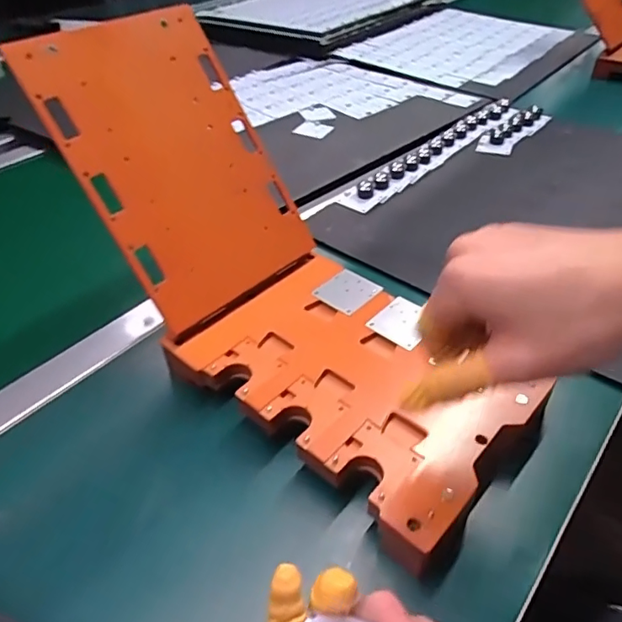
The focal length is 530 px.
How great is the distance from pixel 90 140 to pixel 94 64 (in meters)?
0.06

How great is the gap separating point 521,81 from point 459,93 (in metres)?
0.14

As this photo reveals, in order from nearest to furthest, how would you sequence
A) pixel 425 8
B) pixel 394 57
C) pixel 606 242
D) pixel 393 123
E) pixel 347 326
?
1. pixel 606 242
2. pixel 347 326
3. pixel 393 123
4. pixel 394 57
5. pixel 425 8

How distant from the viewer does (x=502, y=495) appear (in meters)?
0.37

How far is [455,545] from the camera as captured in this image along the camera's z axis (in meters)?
0.33

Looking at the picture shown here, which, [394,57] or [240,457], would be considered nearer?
[240,457]

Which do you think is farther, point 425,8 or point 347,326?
point 425,8

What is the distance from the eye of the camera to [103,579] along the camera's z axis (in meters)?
0.33

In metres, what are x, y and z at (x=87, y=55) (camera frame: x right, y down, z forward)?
(-0.163, -0.186, 0.381)

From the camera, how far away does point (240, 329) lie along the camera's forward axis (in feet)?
1.38

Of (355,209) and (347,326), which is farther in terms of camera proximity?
(355,209)

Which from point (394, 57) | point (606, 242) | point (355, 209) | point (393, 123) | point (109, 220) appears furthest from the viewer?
point (394, 57)

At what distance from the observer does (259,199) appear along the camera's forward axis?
17.99 inches

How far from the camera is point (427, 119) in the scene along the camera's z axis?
817 mm

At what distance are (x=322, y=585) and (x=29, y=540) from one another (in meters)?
0.21

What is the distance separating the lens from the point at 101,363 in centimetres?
44.6

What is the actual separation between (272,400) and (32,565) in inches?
7.10

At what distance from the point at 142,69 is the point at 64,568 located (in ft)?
1.18

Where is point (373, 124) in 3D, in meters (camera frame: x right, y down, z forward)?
(0.094, -0.281, 0.788)

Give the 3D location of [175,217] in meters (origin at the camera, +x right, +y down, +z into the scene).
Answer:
(-0.107, -0.074, 0.416)

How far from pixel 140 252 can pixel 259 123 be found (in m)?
0.46

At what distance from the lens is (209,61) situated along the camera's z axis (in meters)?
0.44

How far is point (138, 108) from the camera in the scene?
403mm
